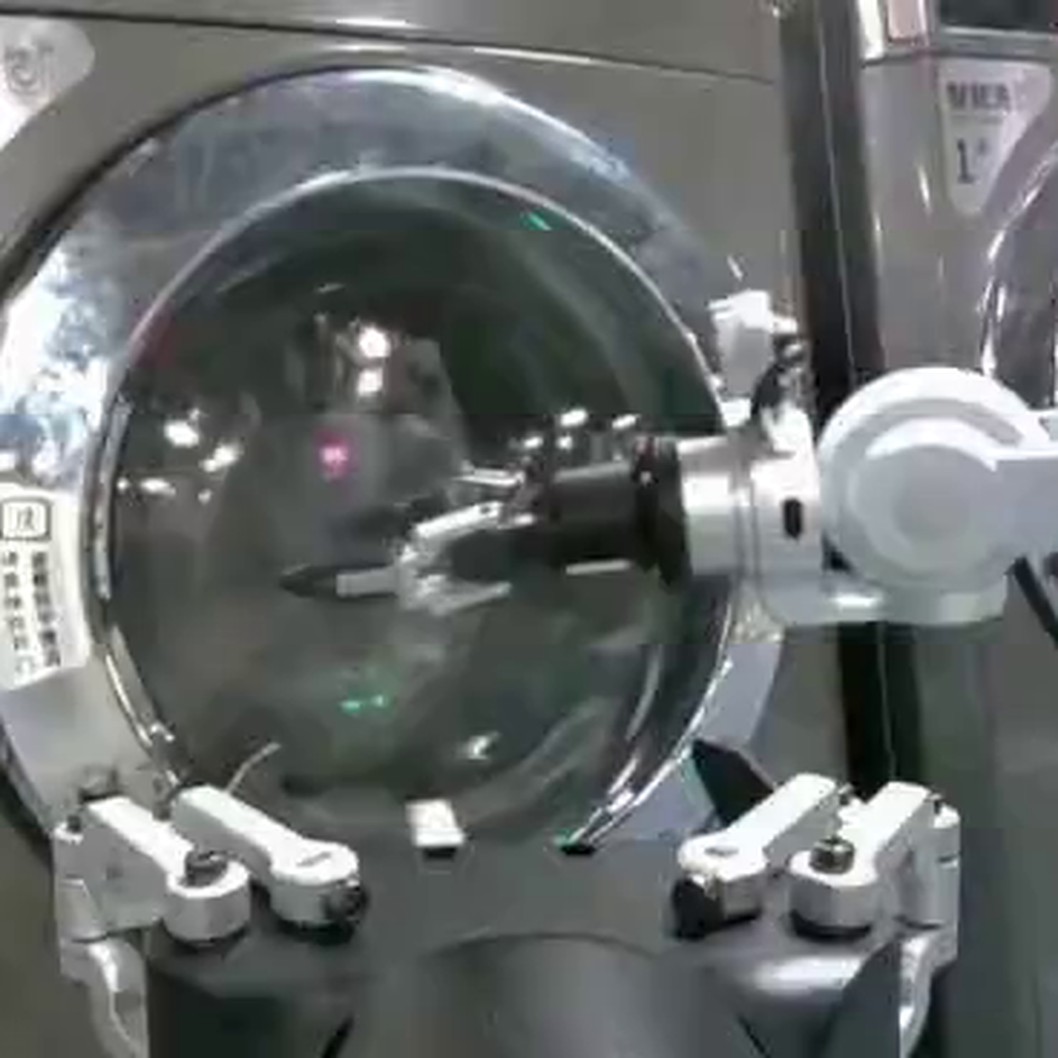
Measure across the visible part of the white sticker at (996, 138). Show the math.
Actual span ≈ 9.9 cm
Opposite edges: (996, 61), (996, 182)
Span in pixels = 182 − 61 = 121 px
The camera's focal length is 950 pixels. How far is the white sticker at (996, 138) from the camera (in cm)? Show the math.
Depth = focal length × actual span ÷ span in pixels = 950 × 9.9 ÷ 121 = 77.7 cm
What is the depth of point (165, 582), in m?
0.558
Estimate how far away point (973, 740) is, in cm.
76.5
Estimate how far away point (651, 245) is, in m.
0.619
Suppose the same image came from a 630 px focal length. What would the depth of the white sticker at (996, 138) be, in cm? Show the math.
Depth = focal length × actual span ÷ span in pixels = 630 × 9.9 ÷ 121 = 51.5 cm
